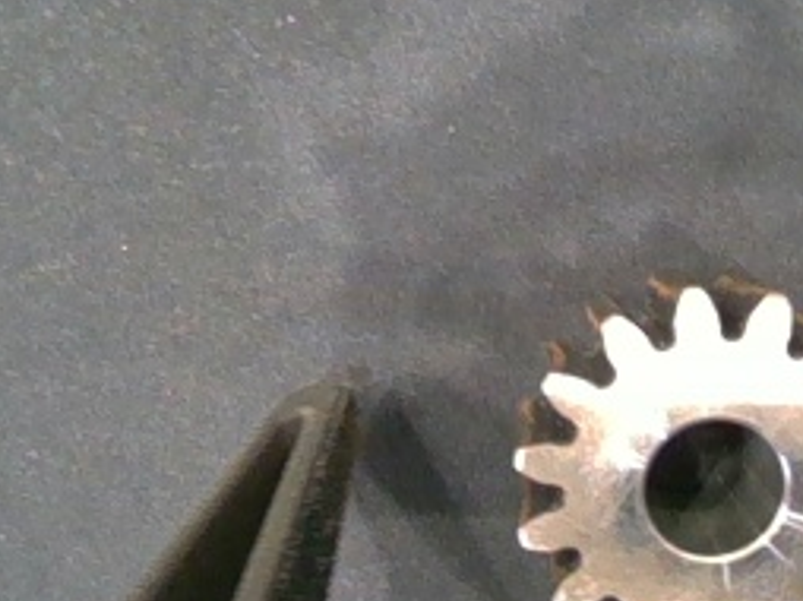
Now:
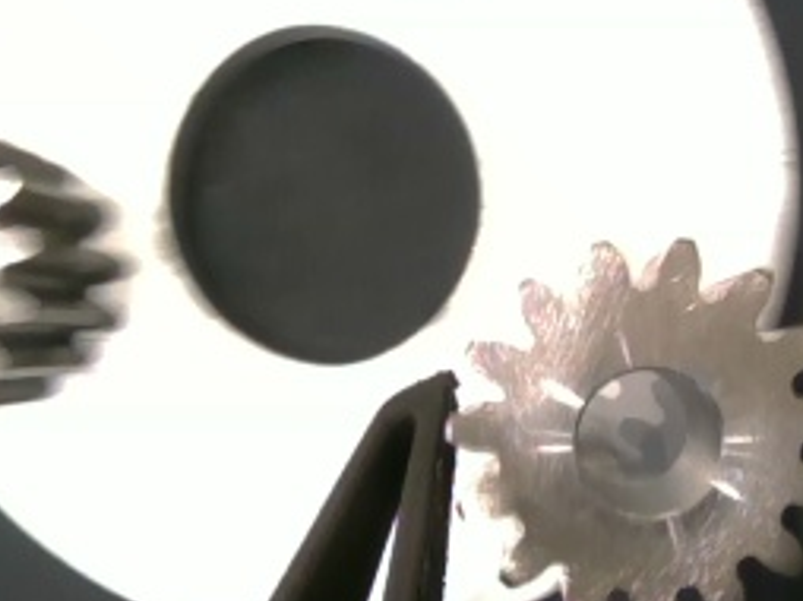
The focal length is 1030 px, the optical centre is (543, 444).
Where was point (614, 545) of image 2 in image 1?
moved
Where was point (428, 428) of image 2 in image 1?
on the gripper
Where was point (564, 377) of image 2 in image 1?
moved
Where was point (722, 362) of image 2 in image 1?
moved
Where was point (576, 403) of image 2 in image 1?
moved
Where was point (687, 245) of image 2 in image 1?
moved
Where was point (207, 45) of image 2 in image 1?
out of view
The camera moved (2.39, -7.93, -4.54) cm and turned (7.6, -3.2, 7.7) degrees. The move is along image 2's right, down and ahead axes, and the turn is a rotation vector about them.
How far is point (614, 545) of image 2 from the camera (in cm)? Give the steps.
In image 1: it moved, so can't triangulate
Depth by eye ≈ 10.9 cm
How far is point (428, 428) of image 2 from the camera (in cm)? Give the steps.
In image 1: it moves with the camera, so can't triangulate
Depth by eye ≈ 10.8 cm
